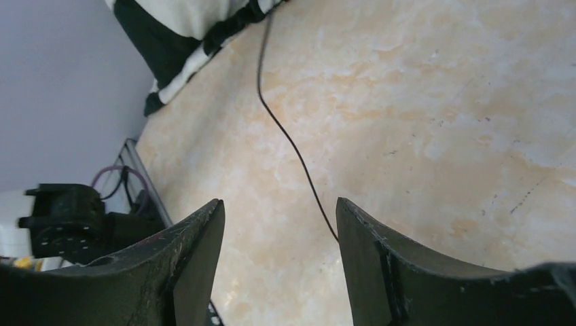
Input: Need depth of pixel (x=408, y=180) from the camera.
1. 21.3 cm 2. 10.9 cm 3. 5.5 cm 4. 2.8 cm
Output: 1
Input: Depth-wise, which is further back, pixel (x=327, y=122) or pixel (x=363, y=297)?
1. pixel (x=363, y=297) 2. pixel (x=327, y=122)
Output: 2
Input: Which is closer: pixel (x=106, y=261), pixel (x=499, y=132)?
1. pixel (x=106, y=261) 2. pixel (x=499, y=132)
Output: 1
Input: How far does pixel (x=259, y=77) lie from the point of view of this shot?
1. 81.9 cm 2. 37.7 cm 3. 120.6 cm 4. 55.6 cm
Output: 2
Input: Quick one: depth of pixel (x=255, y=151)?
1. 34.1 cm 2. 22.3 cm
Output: 1
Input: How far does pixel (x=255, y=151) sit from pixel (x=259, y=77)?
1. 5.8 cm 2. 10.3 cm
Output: 2
